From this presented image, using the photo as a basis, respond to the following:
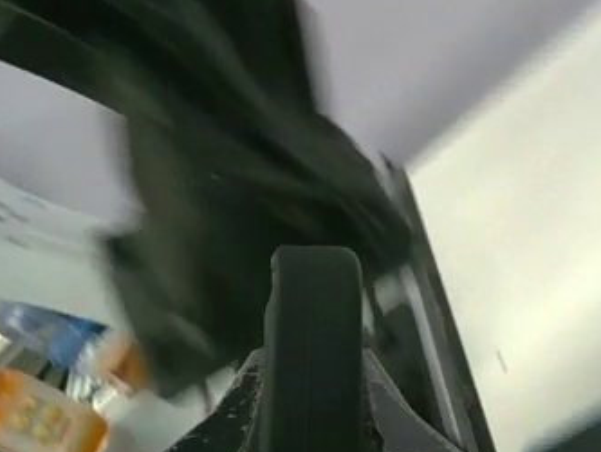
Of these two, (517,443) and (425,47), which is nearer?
(517,443)

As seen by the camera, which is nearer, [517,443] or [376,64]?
[517,443]

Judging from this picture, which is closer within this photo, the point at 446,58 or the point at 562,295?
the point at 562,295

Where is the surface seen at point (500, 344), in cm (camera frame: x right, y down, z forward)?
(14.0, 8.3, 53.5)

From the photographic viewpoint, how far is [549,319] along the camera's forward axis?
514mm

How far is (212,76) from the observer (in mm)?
250

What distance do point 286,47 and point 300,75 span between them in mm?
11

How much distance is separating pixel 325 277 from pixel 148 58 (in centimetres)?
16.1

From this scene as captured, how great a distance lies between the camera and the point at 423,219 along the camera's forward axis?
0.69 meters

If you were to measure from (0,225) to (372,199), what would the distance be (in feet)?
0.89

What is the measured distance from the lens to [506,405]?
49.8 cm

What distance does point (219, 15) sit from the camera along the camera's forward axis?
0.862ft

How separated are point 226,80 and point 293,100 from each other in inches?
1.06

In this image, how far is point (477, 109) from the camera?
0.79 meters

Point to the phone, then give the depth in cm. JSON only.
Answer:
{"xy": [313, 328], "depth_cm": 10.4}

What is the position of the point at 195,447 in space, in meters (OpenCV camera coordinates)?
(-0.013, 0.027, 0.093)

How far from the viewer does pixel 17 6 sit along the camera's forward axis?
0.24m

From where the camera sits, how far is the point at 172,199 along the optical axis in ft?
0.83
